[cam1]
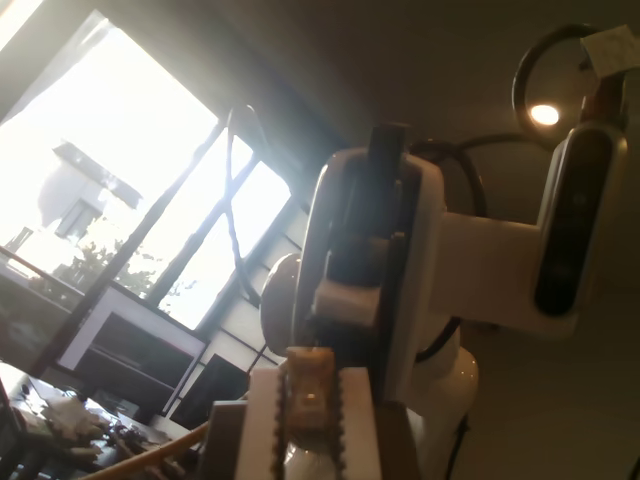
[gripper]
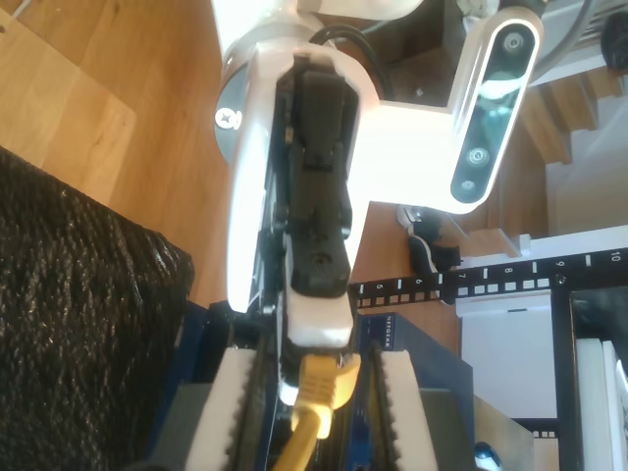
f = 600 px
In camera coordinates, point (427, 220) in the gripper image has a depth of 3.34 m.
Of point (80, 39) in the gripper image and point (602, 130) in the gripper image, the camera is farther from point (602, 130) in the gripper image.
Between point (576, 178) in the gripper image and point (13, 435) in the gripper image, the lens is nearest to point (13, 435) in the gripper image.
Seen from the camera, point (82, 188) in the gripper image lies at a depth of 0.69 m.
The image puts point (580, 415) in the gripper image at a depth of 0.51 m.
